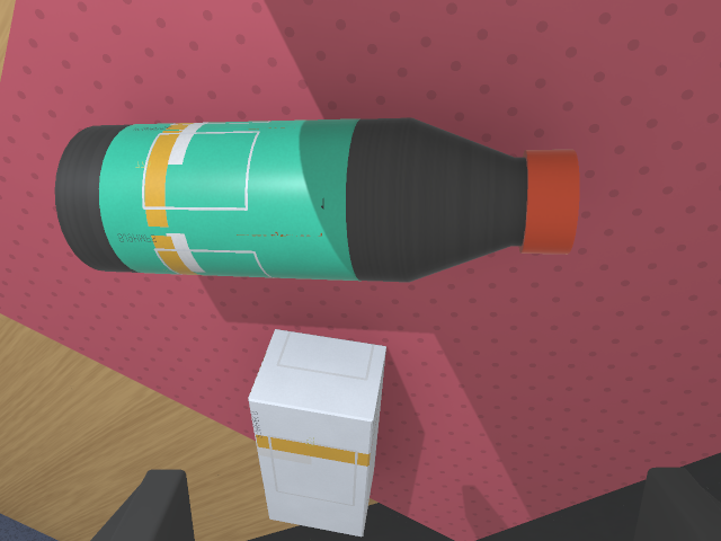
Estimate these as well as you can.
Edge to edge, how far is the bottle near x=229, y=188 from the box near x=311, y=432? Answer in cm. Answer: 6 centimetres
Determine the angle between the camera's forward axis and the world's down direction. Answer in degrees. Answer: 42 deg
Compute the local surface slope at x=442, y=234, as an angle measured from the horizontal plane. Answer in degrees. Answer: 23 deg
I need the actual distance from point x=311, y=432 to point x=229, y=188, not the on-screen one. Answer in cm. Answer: 12 centimetres
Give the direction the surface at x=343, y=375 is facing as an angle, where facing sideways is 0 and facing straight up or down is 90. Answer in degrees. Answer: 0 deg
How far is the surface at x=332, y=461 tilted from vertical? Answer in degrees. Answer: 90 deg
